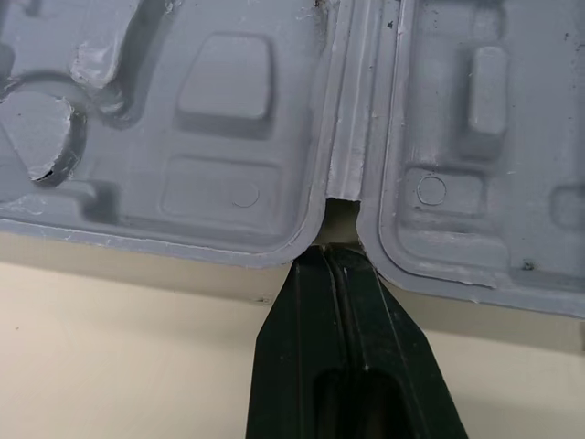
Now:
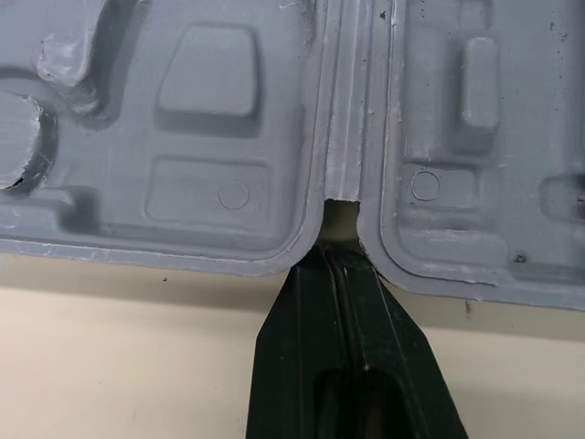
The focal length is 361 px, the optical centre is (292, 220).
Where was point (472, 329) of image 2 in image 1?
[475, 337]
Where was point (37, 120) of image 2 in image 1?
[69, 119]
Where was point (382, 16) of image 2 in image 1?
[389, 25]
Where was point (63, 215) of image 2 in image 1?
[85, 205]
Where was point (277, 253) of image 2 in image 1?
[278, 248]
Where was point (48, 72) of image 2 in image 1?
[80, 75]
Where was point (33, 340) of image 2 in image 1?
[51, 322]
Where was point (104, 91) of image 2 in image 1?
[129, 94]
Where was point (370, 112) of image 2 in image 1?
[374, 116]
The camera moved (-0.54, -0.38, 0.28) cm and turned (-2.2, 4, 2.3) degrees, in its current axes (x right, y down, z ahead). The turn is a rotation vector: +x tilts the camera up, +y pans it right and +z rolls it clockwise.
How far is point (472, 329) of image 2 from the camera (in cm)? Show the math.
Match in image 1: (475, 337)
Lens distortion: small
Without the rotation = (475, 337) rotated by (2.2, -4, -2.3) degrees = (447, 312)
Shift in x = 447 − 472 = -25 px
Pixels from centre = 447 − 292 = 155 px
Depth = (focal length × move right − pixels from centre × move ahead) / shift = (361 × (-0.54) − 155 × 0.28) / (-25) = (-194.94 − 43.4) / (-25) = -238.34 / (-25) = 9.5 cm
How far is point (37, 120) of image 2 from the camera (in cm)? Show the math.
Match in image 1: (69, 119)
Lens distortion: small
Without the rotation = (69, 119) rotated by (2.2, -4, -2.3) degrees = (25, 109)
Shift in x = 25 − 37 = -12 px
Pixels from centre = 25 − 292 = -267 px
Depth = (focal length × move right − pixels from centre × move ahead) / shift = (361 × (-0.54) − (-267) × 0.28) / (-12) = (-194.94 − (-74.76)) / (-12) = -120.18 / (-12) = 10.0 cm
